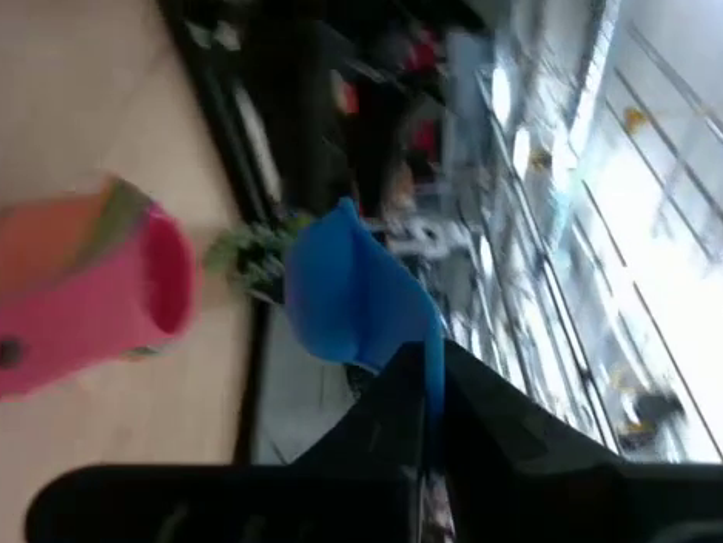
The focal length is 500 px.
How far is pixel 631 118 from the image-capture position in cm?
379.9

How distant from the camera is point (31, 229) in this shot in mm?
204

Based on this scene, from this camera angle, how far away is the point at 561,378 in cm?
448.9

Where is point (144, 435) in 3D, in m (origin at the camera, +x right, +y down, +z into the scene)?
(-0.141, 0.107, 0.325)

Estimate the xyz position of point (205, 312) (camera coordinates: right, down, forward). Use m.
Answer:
(-0.137, 0.036, 0.442)

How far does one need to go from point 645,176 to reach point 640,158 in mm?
153

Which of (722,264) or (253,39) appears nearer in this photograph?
(253,39)

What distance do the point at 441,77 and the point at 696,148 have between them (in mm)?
3644

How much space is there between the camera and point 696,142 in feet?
10.364

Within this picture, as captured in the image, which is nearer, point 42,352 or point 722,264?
point 42,352

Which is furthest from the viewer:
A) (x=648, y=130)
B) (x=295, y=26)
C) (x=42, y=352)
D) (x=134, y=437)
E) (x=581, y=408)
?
(x=581, y=408)

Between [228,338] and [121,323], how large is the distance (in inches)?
12.00

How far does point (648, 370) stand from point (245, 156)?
13.607 ft

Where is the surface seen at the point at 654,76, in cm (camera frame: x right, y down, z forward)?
(208.4, -138.7, 348.8)

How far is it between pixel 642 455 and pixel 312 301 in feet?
14.393

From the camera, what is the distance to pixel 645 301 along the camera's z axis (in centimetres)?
380.7

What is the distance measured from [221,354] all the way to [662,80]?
3937 millimetres

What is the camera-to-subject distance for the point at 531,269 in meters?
4.720

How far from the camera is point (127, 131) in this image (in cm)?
33.8

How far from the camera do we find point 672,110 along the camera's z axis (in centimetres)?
333.3

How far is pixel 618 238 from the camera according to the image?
4.104 metres

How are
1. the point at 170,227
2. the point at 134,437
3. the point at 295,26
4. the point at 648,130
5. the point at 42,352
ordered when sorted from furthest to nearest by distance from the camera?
1. the point at 648,130
2. the point at 134,437
3. the point at 170,227
4. the point at 295,26
5. the point at 42,352

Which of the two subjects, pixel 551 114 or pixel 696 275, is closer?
pixel 696 275
